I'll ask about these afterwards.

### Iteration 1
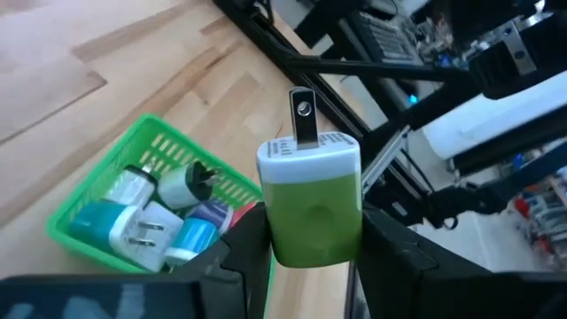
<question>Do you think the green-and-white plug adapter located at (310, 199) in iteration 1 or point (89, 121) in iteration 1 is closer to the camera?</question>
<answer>green-and-white plug adapter located at (310, 199) in iteration 1</answer>

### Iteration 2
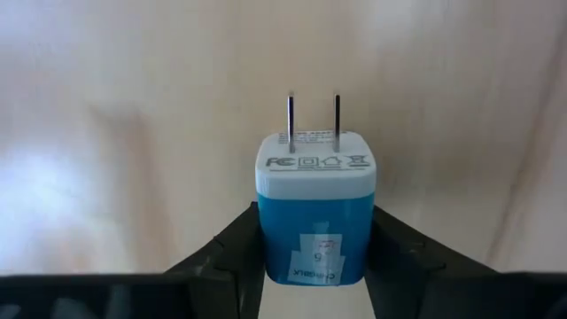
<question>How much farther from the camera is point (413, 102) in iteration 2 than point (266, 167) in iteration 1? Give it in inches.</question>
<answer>0.8</answer>

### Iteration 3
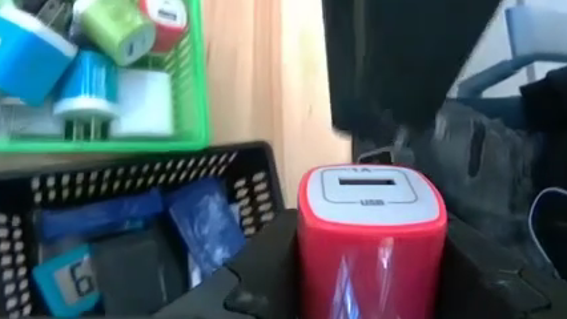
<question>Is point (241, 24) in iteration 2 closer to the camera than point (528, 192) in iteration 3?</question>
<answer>Yes.</answer>
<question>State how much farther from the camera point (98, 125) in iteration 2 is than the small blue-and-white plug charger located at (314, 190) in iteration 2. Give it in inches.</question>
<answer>1.7</answer>
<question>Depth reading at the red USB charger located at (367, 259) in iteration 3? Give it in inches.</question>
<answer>3.0</answer>
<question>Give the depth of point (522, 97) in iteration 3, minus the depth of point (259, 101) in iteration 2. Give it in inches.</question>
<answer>32.7</answer>
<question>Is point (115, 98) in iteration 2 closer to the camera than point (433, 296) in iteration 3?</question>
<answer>No.</answer>
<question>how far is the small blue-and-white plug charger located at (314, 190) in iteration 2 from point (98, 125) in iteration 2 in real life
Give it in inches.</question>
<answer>3.8</answer>
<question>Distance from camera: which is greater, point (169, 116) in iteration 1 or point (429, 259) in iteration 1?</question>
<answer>point (169, 116) in iteration 1</answer>
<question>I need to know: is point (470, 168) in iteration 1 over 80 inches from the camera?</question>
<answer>Yes.</answer>
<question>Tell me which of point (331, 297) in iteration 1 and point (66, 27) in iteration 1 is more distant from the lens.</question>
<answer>point (331, 297) in iteration 1</answer>
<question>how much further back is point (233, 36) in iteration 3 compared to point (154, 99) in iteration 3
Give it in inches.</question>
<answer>2.7</answer>
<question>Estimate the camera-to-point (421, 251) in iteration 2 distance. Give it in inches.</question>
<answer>2.6</answer>
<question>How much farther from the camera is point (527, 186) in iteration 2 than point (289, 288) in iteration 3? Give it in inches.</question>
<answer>0.9</answer>
